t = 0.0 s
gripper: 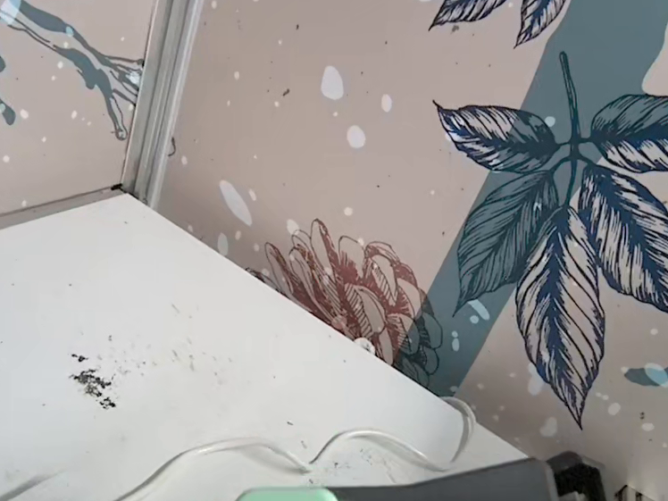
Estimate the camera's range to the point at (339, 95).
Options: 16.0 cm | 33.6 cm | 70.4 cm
70.4 cm
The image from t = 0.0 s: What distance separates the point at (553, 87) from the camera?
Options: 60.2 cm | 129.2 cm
60.2 cm
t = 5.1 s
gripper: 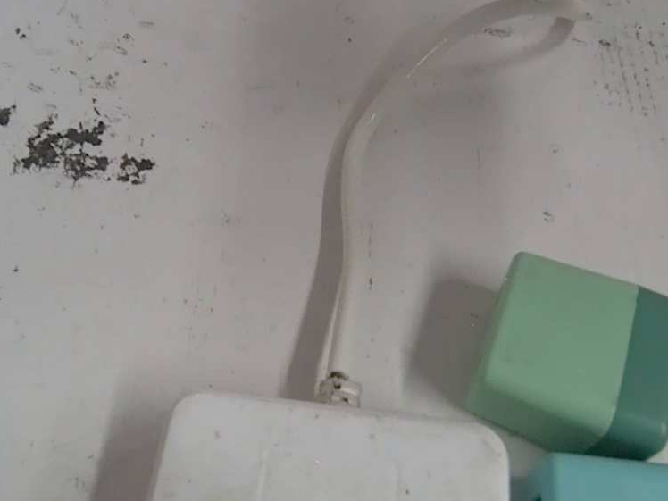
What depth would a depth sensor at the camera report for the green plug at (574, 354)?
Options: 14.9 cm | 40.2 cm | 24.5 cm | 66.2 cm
14.9 cm
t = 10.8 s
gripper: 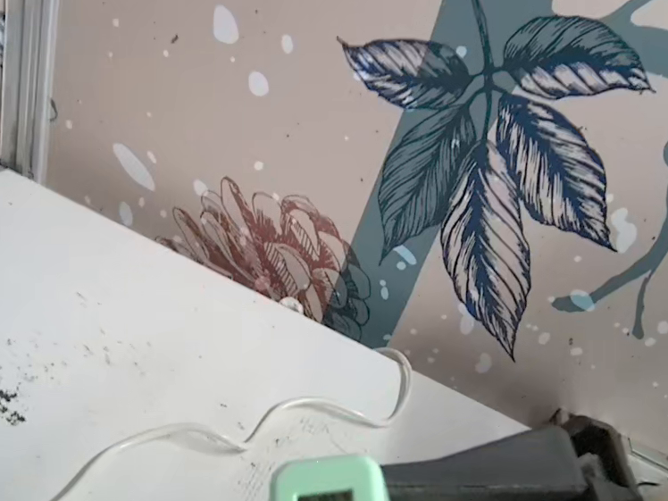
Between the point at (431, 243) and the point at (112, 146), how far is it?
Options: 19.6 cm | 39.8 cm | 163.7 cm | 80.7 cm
39.8 cm
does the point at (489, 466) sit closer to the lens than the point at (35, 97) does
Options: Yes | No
Yes
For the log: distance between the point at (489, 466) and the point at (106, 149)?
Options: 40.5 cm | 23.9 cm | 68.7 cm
68.7 cm
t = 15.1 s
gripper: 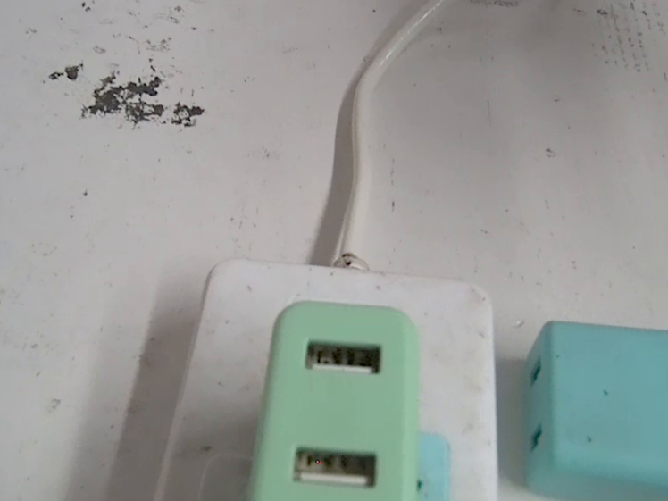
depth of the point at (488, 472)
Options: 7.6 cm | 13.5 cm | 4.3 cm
13.5 cm
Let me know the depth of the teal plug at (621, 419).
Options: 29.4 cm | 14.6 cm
14.6 cm
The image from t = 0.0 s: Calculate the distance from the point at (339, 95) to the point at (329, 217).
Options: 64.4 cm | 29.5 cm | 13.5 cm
13.5 cm
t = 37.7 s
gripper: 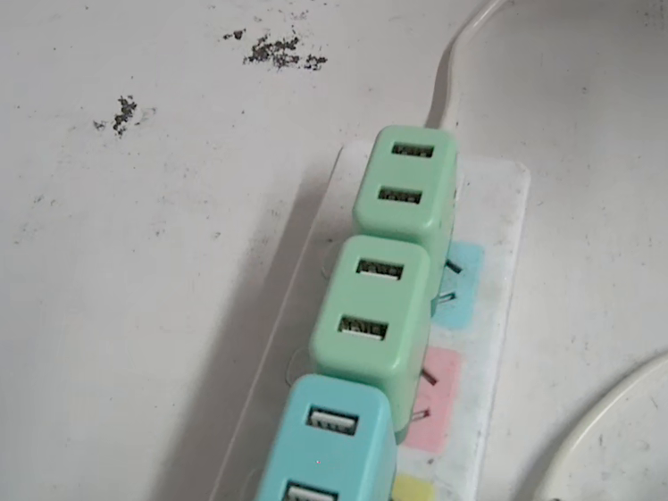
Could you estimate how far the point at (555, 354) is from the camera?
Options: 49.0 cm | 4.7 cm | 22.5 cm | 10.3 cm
22.5 cm
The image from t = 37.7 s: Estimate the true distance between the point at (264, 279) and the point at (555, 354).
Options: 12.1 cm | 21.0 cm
12.1 cm
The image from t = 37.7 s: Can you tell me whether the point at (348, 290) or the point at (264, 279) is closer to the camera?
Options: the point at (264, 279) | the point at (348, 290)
the point at (348, 290)
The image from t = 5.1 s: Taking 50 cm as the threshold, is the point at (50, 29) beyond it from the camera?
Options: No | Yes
No
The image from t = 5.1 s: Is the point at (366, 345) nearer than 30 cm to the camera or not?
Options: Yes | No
Yes
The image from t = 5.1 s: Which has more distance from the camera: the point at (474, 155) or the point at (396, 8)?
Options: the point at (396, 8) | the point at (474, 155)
the point at (396, 8)
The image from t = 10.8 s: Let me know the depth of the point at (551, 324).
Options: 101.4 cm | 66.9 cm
66.9 cm
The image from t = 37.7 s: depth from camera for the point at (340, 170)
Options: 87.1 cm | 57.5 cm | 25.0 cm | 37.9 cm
25.0 cm
